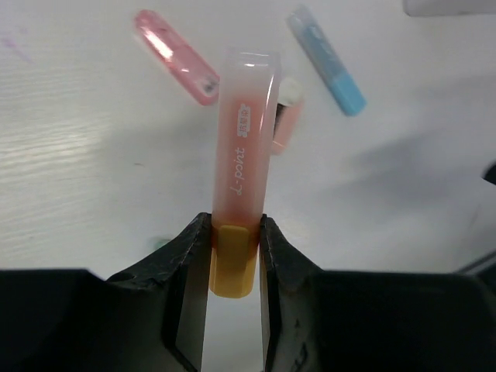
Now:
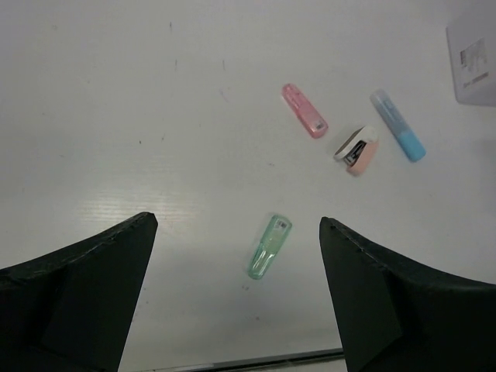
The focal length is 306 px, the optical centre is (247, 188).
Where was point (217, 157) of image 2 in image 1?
[35, 173]
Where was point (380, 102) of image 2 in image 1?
[303, 29]
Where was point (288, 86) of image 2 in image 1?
[144, 16]
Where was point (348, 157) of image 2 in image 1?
hidden
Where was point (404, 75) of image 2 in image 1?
out of view
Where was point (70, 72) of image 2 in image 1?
out of view
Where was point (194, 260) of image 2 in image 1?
hidden
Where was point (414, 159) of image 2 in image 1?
[351, 113]
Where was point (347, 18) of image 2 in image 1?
out of view
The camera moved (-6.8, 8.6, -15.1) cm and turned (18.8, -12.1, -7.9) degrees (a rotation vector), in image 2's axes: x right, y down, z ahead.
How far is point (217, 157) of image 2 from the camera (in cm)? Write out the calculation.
In image 1: (35, 173)
Lens distortion: small
Corrected for the turn = (35, 173) rotated by (-18.8, 12.1, 7.9) degrees = (113, 249)
Disparity in x = 113 − 217 = -104 px
Pixels from centre = 113 − 247 = -134 px
Depth = (focal length × move right − pixels from centre × move ahead) / disparity = (306 × (-6.8) − (-134) × (-15.1)) / (-104) = (-2080.8 − 2023.4) / (-104) = -4104.2 / (-104) = 39.5 cm
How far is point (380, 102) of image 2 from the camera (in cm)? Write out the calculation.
In image 1: (303, 29)
Lens distortion: small
Corrected for the turn = (303, 29) rotated by (-18.8, 12.1, 7.9) degrees = (378, 148)
Disparity in y = 148 − 102 = 46 px
Pixels from centre = 148 − 188 = -40 px
Depth = (focal length × move down − pixels from centre × move ahead) / disparity = (306 × 8.6 − (-40) × (-15.1)) / 46 = (2631.6 − 604) / 46 = 2027.6 / 46 = 44.1 cm
